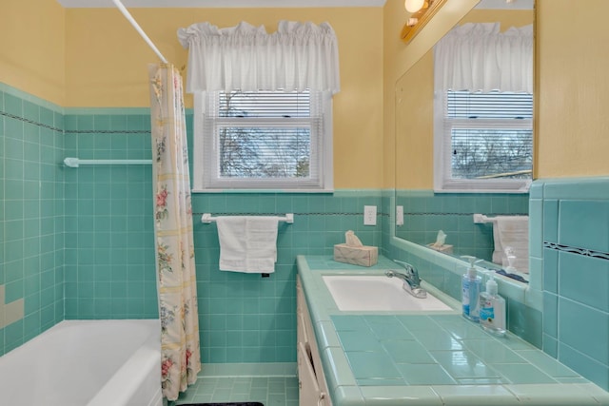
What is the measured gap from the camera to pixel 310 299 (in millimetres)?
1224

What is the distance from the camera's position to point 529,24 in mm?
926

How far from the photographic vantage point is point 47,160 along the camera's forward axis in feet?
6.40

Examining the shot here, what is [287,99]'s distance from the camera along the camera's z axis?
2.16 m

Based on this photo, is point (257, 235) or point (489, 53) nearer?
point (489, 53)

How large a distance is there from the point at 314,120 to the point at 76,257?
175cm

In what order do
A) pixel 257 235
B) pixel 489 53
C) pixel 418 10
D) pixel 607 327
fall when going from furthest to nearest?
pixel 257 235 → pixel 418 10 → pixel 489 53 → pixel 607 327

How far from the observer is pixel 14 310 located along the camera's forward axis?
172 cm

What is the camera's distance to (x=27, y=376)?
165cm

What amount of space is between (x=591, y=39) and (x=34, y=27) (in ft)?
8.17

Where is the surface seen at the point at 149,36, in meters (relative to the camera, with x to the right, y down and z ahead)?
(-0.98, -1.05, 2.11)

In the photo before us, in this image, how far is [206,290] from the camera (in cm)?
213

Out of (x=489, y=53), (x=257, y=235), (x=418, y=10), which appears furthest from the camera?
(x=257, y=235)

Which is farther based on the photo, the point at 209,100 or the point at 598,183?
the point at 209,100

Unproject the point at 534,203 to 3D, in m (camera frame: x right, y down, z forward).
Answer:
(0.62, 0.00, 0.89)

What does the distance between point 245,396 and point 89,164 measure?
5.56 feet

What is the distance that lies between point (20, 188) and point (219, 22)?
1.48 meters

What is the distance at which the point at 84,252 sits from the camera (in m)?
2.11

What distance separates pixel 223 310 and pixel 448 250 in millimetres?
1446

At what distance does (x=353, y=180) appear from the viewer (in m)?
2.16

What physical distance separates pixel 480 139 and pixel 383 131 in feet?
3.39

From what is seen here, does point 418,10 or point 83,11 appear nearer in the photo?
point 418,10

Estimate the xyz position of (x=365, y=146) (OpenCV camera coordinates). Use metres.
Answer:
(0.40, -0.36, 2.16)
